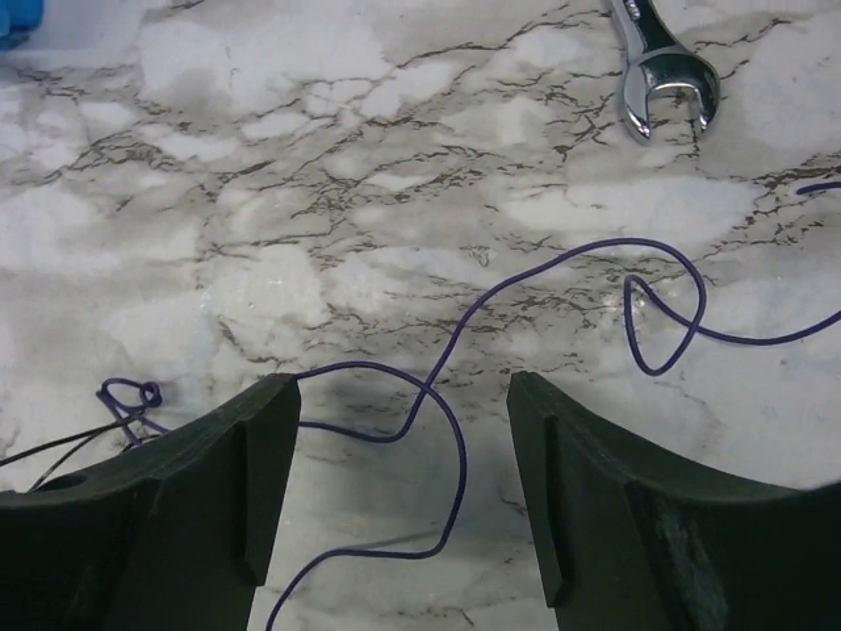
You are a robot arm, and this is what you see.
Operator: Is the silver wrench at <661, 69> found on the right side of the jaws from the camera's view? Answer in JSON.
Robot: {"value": true}
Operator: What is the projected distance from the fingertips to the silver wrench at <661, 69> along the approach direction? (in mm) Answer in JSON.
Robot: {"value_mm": 81}
